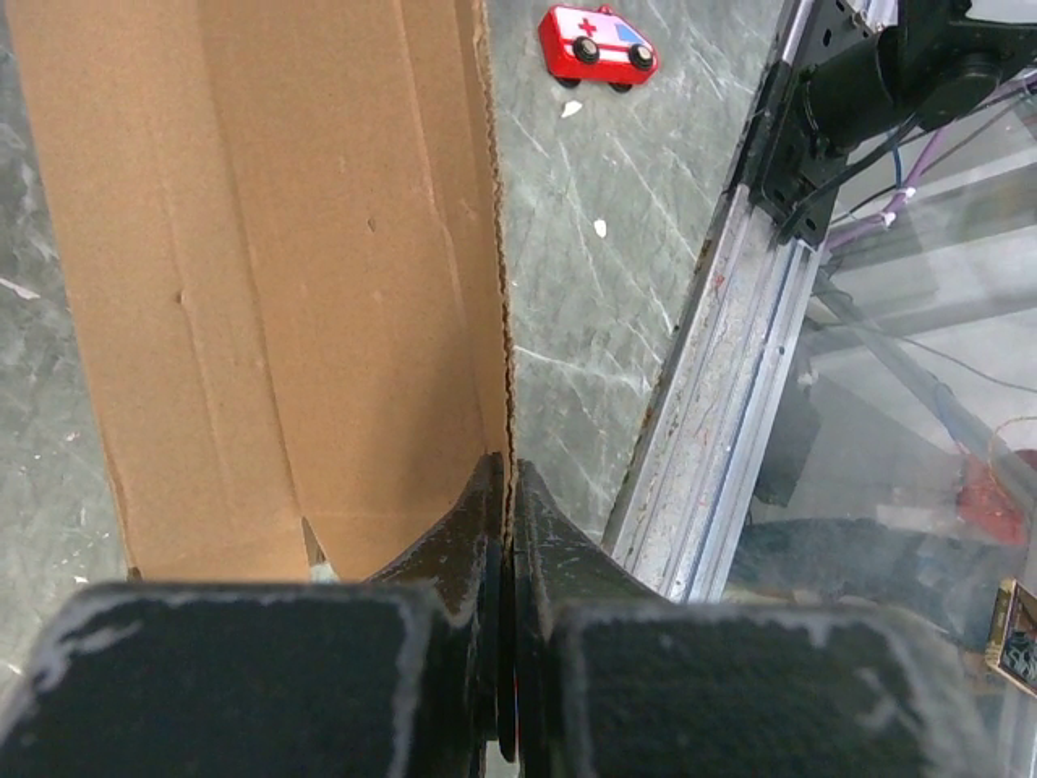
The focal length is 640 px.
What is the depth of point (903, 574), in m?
0.487
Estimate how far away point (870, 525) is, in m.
0.474
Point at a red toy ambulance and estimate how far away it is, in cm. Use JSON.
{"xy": [588, 44], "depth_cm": 34.6}
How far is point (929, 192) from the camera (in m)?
0.536
